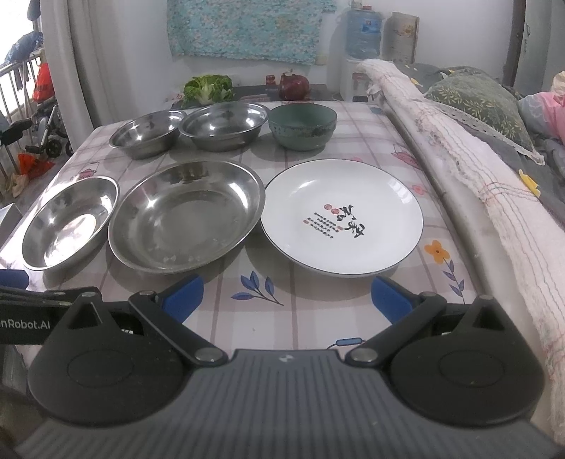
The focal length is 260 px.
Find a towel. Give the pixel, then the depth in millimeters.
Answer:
[459,170], 336 millimeters

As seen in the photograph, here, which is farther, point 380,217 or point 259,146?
point 259,146

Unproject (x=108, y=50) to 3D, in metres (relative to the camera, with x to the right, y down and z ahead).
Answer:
(-1.234, -1.150, 1.238)

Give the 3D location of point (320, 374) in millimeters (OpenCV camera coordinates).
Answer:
(7, 34, 49)

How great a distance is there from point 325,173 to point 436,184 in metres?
0.204

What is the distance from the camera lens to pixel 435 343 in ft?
0.179

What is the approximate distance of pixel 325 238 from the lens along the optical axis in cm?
28.4

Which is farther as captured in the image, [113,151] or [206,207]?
[113,151]

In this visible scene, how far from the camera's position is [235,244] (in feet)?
0.801

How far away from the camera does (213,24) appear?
65.43 inches

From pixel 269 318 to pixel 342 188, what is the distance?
0.195 metres

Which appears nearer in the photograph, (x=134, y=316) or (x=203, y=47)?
(x=134, y=316)

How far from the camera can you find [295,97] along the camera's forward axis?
0.735m

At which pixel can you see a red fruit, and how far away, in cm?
(295,87), 71.6 cm

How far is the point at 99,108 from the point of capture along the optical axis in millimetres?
1340

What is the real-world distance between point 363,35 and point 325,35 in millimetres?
353

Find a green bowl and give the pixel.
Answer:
(302, 125)

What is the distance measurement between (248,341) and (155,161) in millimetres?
372

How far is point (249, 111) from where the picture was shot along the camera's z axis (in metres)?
0.481

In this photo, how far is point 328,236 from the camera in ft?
0.941
